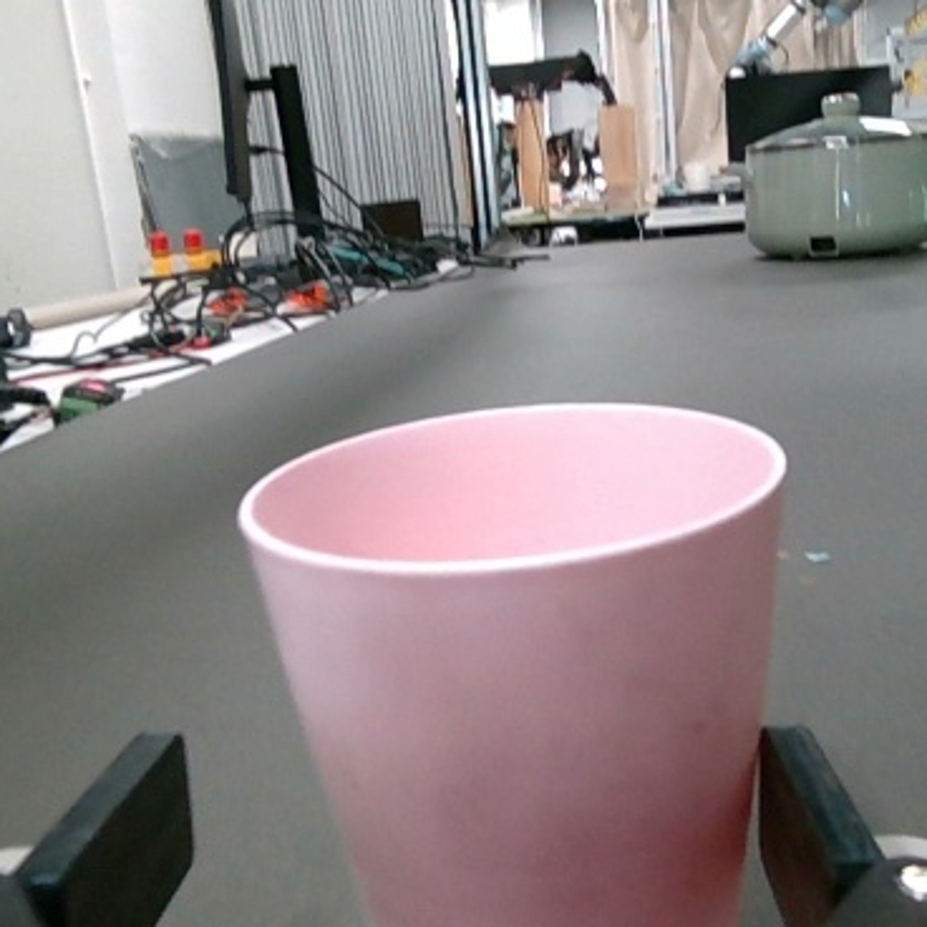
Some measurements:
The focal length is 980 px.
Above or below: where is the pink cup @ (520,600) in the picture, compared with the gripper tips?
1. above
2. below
1. above
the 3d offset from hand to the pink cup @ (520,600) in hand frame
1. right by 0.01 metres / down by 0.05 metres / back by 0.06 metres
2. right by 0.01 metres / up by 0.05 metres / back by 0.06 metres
2. right by 0.01 metres / up by 0.05 metres / back by 0.06 metres
